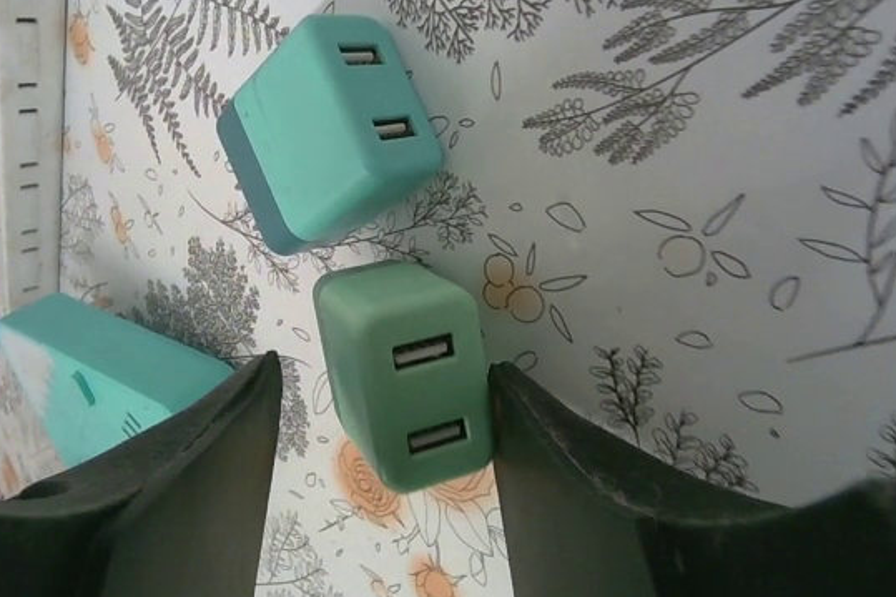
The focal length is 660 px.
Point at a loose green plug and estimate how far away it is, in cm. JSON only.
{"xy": [404, 376], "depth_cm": 13.2}
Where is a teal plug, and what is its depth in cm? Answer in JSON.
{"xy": [329, 127], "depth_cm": 13.6}
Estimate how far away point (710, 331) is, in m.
0.119
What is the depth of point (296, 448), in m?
0.234
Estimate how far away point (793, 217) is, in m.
0.104
